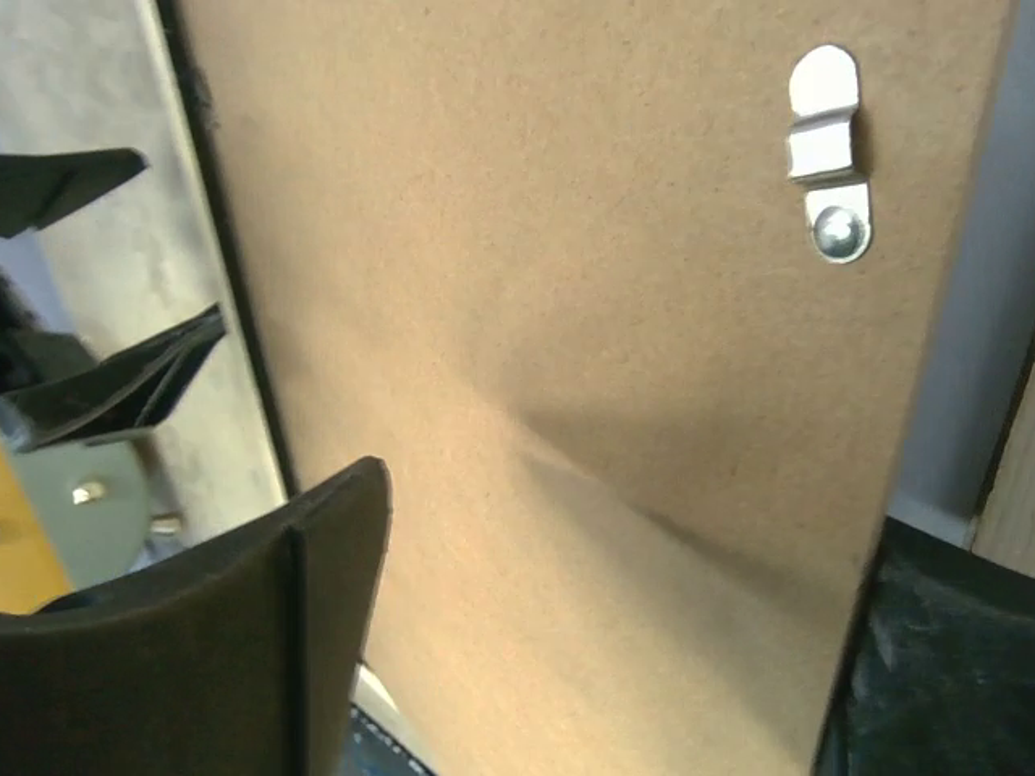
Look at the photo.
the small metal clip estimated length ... 2.4 centimeters
